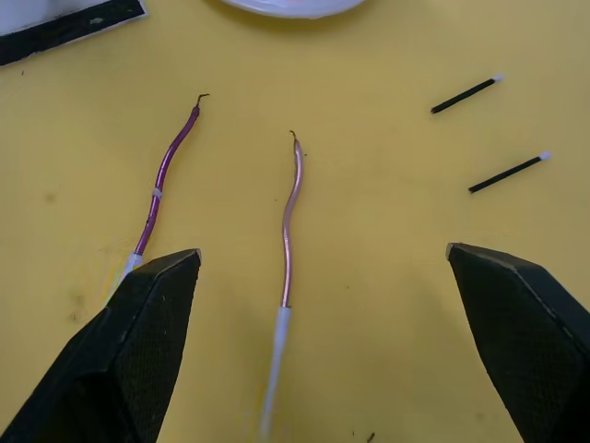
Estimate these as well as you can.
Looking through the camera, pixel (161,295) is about 2.9 in away.
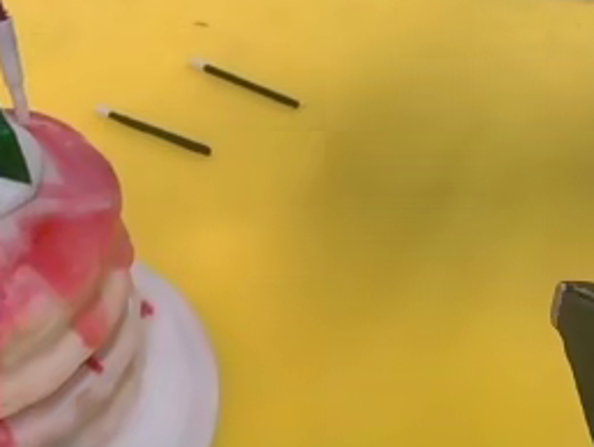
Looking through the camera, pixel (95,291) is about 7.5 in away.
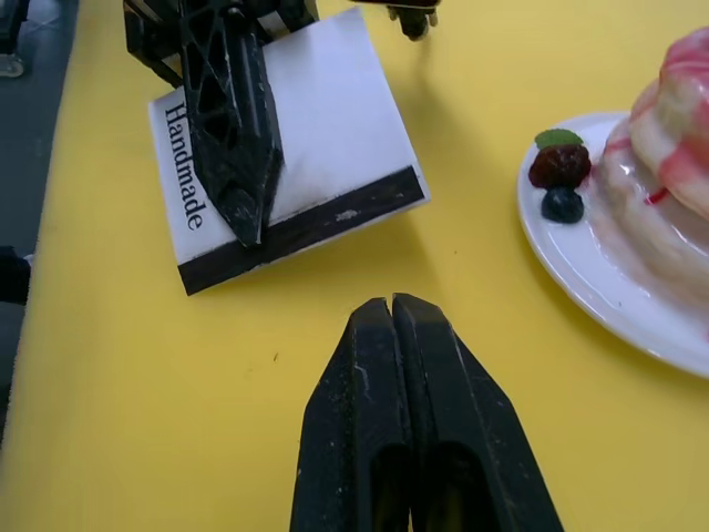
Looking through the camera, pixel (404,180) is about 4.9 in away.
